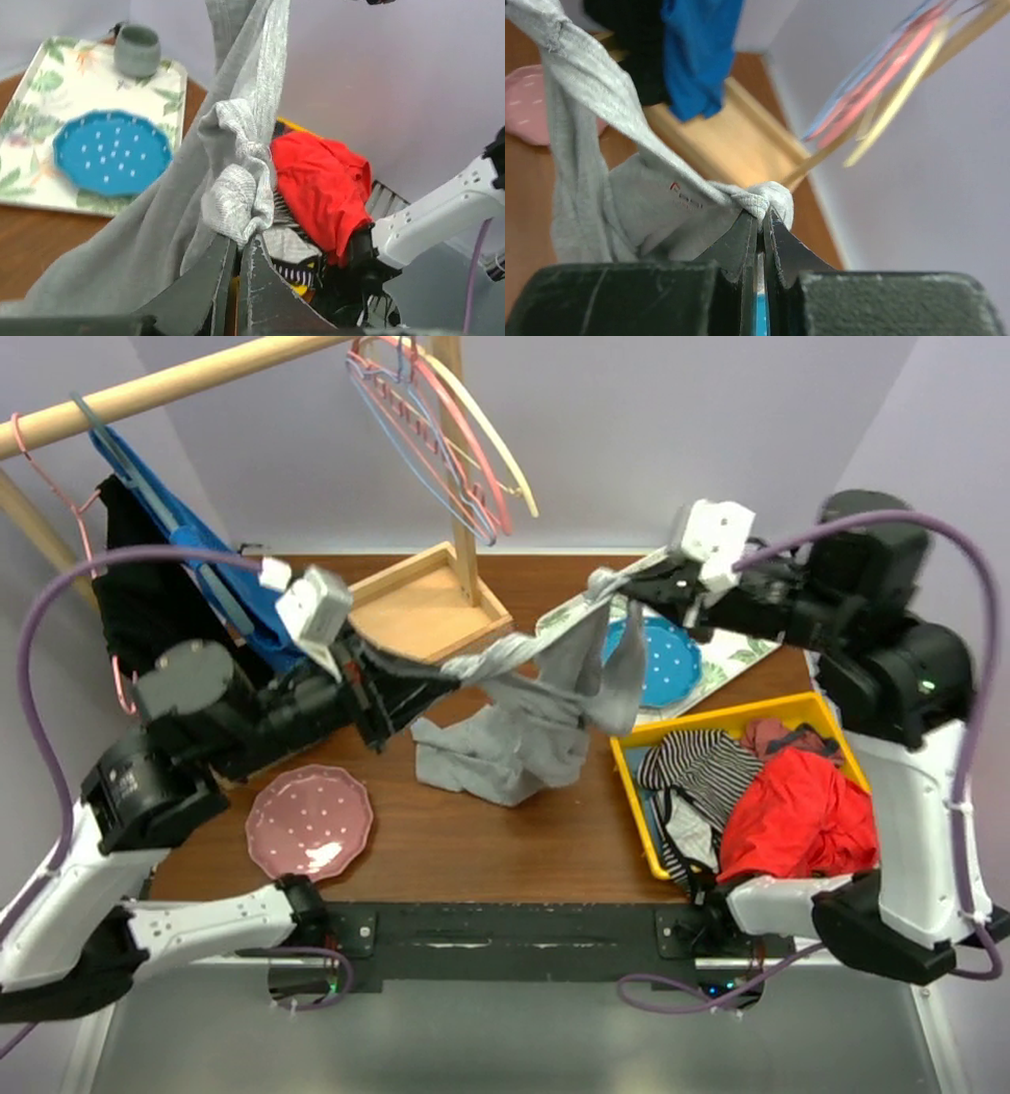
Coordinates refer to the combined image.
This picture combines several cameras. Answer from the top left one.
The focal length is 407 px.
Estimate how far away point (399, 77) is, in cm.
76.1
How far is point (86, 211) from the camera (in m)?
0.636
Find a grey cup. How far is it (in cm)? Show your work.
Location: (138, 49)
Edges: (135, 23), (138, 80)
Apparent size = √((138 − 135)² + (80 − 23)²) = 57 px
Physical size ≈ 11.8 cm
Distance = focal length × physical size / apparent size = 407 × 11.8 / 57 = 84.3 cm
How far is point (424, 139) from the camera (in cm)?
80.2
